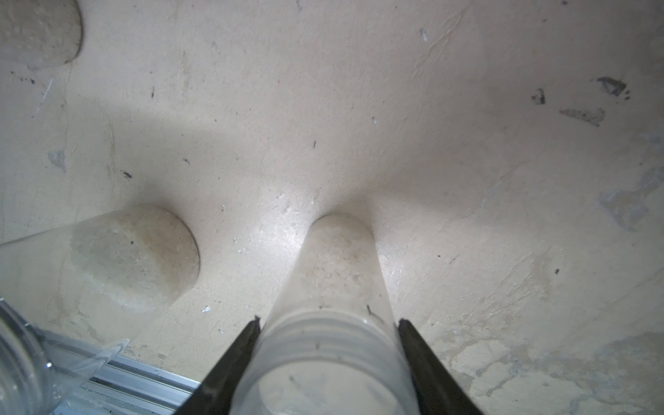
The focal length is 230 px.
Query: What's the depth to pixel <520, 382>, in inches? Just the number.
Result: 7.5
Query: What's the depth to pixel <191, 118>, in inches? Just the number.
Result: 6.7
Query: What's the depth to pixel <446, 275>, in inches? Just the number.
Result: 6.9
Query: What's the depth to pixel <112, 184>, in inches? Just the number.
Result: 7.5
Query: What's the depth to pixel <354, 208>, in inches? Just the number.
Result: 6.7
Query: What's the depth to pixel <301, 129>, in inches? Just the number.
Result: 6.4
